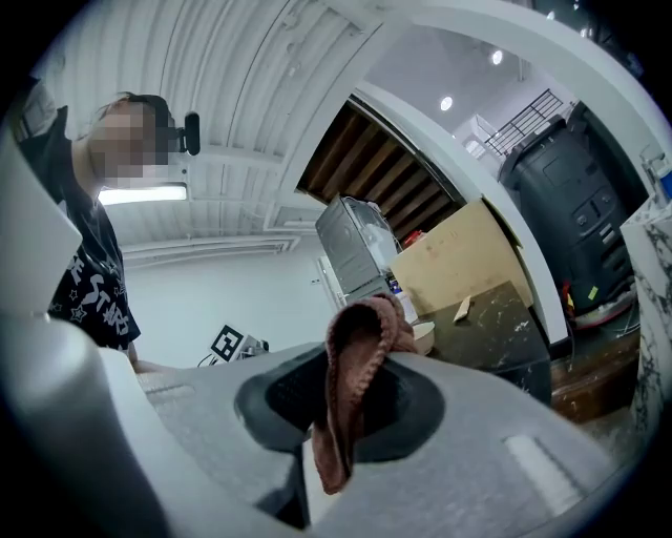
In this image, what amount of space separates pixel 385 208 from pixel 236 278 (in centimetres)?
264.0

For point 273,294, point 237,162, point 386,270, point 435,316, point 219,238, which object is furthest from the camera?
point 273,294

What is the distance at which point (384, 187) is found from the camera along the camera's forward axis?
197.5 centimetres

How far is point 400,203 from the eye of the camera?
223.5cm

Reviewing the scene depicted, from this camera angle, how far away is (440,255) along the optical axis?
62.3cm

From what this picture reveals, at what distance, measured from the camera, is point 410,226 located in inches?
96.11

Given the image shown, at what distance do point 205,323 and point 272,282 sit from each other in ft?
4.155

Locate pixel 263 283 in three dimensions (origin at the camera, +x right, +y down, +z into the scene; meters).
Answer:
(-1.313, 0.311, 2.588)

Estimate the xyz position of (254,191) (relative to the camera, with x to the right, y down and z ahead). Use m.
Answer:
(-1.182, -1.031, 1.964)

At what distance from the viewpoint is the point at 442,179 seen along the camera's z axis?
6.076 ft

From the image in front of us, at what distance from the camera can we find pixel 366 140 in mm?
1535

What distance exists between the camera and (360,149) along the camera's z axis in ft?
5.337

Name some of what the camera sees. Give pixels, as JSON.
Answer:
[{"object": "reddish-brown cloth", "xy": [357, 373]}]

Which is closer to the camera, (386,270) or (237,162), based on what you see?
(386,270)

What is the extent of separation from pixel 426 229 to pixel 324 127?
83.65 inches

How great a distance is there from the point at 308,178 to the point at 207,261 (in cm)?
211.5

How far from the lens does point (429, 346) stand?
29.5 cm

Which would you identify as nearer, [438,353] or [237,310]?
[438,353]
